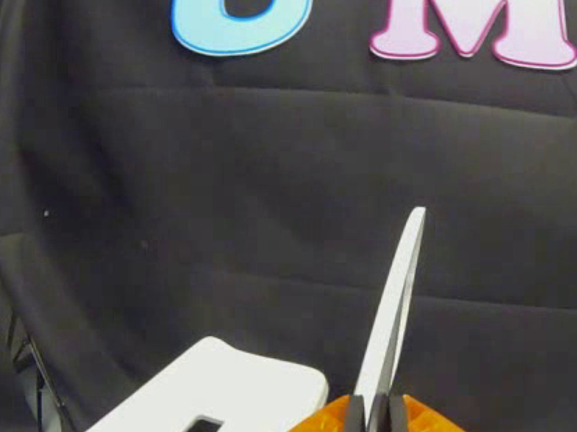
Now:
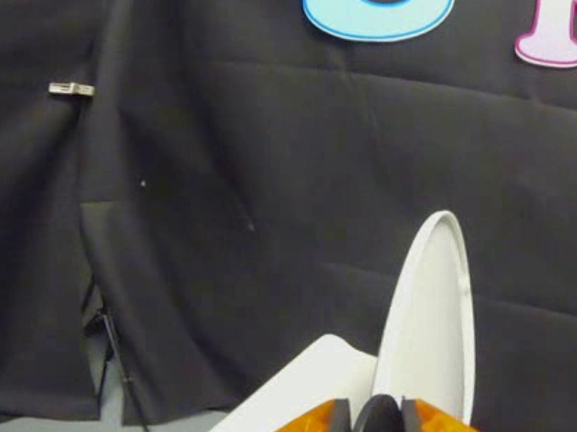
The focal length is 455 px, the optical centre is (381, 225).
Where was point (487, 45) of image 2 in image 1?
[346, 45]
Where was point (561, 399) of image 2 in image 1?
[470, 385]
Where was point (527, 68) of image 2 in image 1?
[384, 64]
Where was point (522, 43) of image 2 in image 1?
[376, 41]
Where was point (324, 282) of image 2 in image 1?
[219, 291]
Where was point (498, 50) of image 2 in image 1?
[357, 50]
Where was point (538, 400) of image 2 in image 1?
[446, 387]
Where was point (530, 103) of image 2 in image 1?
[390, 97]
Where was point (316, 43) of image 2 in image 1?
[186, 62]
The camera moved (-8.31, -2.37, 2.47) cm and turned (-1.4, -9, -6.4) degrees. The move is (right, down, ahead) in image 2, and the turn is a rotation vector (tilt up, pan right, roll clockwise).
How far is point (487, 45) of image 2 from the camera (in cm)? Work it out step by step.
Same point in image 1: (346, 45)
Lens distortion: too large to triangulate
Estimated depth ≈ 65.2 cm
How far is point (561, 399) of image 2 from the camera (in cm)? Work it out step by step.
Same point in image 1: (470, 385)
Lens distortion: too large to triangulate
Estimated depth ≈ 75.0 cm
